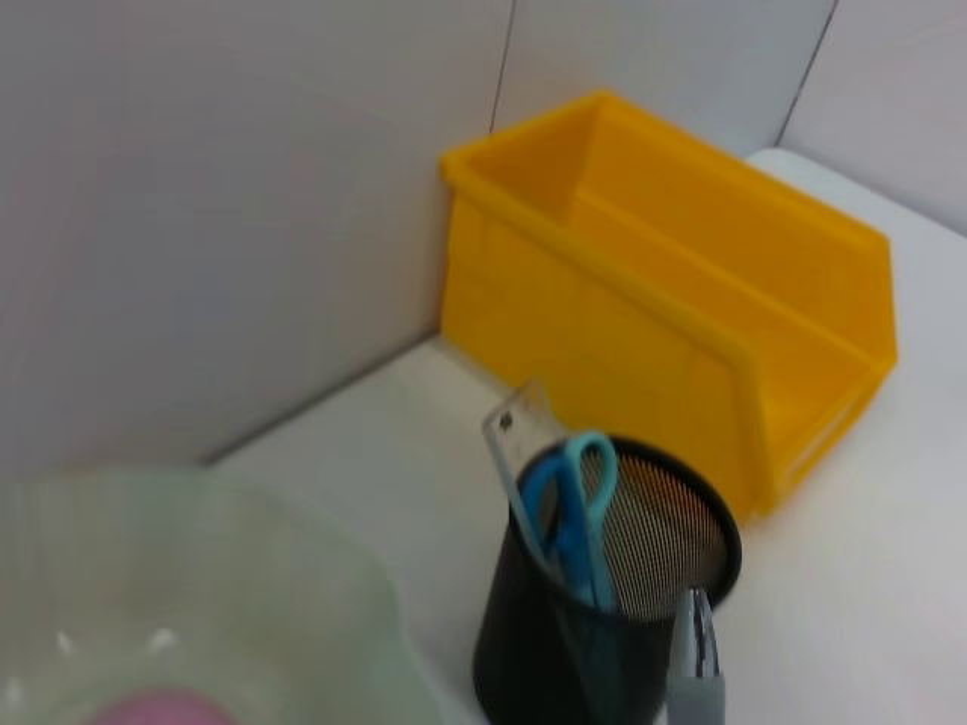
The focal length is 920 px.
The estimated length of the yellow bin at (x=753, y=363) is 250 millimeters.
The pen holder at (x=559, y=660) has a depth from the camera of 325 millimeters.
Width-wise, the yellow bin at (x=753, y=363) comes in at 168 millimeters.
